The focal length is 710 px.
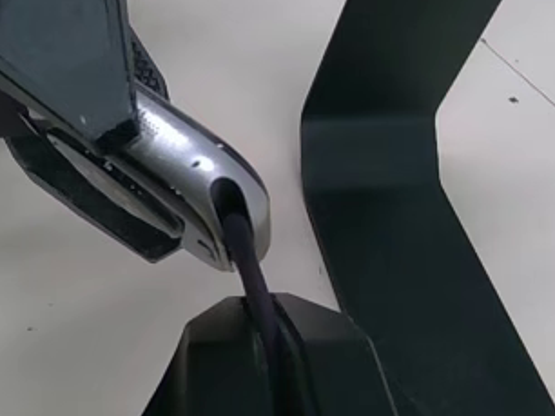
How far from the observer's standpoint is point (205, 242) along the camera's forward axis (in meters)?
0.094

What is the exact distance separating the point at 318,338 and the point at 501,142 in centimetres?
23.2

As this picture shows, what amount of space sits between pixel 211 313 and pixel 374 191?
0.167 m

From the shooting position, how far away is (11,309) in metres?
0.189

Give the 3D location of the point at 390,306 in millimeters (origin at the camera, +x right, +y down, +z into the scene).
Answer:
(34, 30, 223)

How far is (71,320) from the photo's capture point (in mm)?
192

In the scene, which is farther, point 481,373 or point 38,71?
point 481,373

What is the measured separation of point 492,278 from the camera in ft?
0.806

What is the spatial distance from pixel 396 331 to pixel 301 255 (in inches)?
1.47

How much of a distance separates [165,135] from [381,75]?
16.4 cm

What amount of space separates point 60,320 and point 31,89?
0.128 metres

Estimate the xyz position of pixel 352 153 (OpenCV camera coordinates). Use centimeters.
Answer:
(2.5, -1.8, 25.1)

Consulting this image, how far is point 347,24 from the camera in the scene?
0.215m

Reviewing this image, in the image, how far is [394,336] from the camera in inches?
8.50

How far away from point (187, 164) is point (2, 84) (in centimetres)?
2.3

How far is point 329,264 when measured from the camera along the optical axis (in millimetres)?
228

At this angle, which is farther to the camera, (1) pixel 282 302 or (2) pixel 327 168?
(2) pixel 327 168

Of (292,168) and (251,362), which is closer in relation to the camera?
(251,362)

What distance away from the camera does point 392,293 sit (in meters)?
0.226

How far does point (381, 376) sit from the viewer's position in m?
0.072

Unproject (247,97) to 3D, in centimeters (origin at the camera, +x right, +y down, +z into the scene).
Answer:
(-1.2, -4.1, 27.2)
